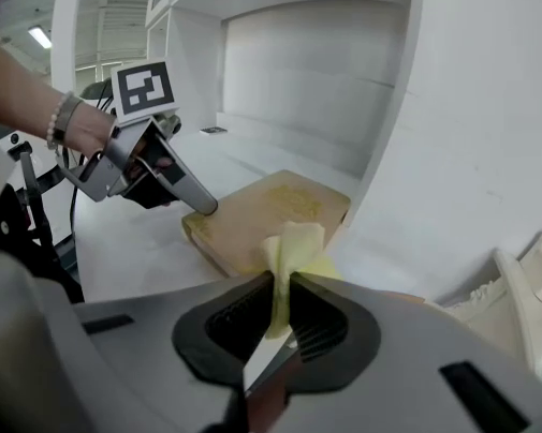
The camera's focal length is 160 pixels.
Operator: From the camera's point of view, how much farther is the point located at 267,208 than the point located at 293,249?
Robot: 11.9cm
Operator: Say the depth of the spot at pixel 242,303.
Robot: 7.6cm
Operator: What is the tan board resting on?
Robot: A white surface.
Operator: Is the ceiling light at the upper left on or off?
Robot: The ceiling light is on.
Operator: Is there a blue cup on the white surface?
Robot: No, there is no blue cup on the white surface.
